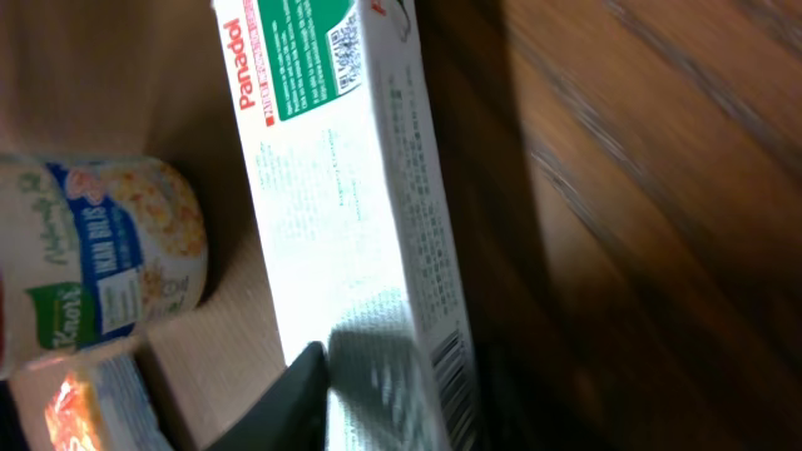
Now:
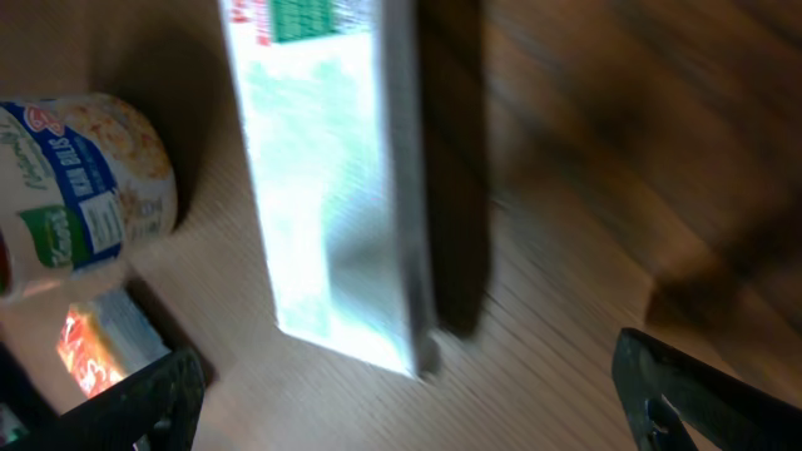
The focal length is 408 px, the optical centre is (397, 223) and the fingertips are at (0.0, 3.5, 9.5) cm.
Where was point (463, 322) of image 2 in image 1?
out of view
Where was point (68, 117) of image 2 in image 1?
[111, 183]
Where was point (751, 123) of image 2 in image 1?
out of view
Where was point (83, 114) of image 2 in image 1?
[127, 181]
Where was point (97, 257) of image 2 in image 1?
[104, 337]
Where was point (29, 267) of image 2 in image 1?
[25, 347]
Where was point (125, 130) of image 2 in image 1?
[167, 202]
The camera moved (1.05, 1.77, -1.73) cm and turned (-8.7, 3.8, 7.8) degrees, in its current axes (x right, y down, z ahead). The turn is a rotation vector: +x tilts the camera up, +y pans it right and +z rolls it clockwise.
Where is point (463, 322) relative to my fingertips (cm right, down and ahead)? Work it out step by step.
Match in image 1: out of view, so can't triangulate
Estimated depth ≈ 12.6 cm
Right of the camera = (x - centre x) · depth / focal length = (463 - 397) · 12.6 / 408 = 2.0 cm
Down from the camera = (y - centre y) · depth / focal length = (322 - 223) · 12.6 / 408 = 3.1 cm
Offset = (right, down, depth) - fingertips = (2.0, 3.1, 12.6) - (0.0, 3.5, 9.5) = (2.0, -0.4, 3.1) cm
Between the fingers? no
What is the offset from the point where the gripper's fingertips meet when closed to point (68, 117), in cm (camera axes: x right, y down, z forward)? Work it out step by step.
Match in image 1: (111, 183)
Lens distortion: small
Corrected for the turn = (111, 183) rotated by (8.7, -3.8, -7.8) degrees = (55, 160)
Parallax in y = 160 - 117 = 43 px
Pixels from centre = 160 - 223 = -63 px
Depth = (focal length · move down - pixels from centre · move ahead) / parallax = (408 · 1.77 - (-63) · (-1.73)) / 43 = (722.16 - 108.99) / 43 = 613.17 / 43 = 14.3 cm
Right of the camera ≈ -11.7 cm
Down from the camera ≈ -3.8 cm
Offset = (right, down, depth) - fingertips = (-11.7, -3.8, 14.3) - (0.0, 3.5, 9.5) = (-11.7, -7.3, 4.8) cm
Between the fingers? no
